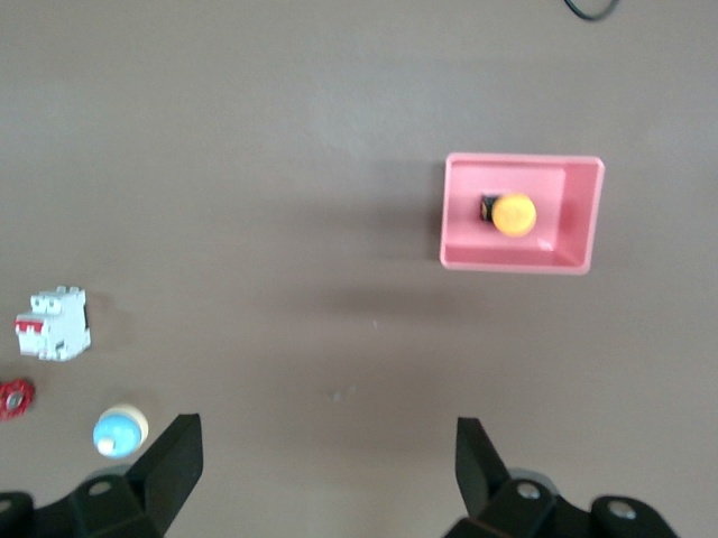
Prompt: Is the camera closer to the button seen at 514,213 than to the box seen at 466,241? Return a boolean.
Response: true

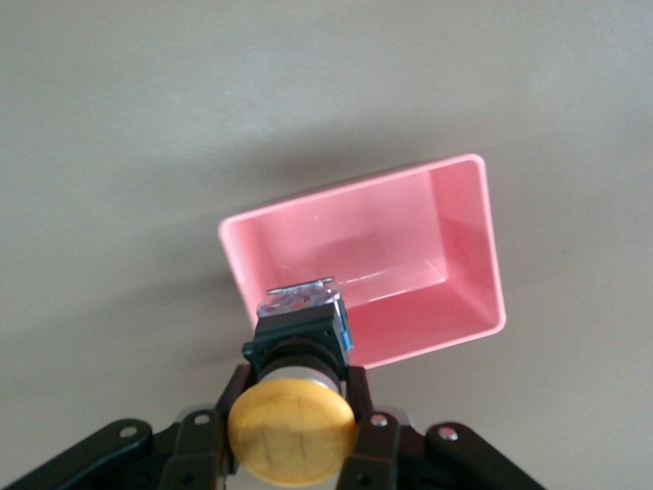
Prompt: Is the camera closer to the pink-red box seen at 408,234 than to the yellow button seen at 292,431? Return a boolean.
Response: false

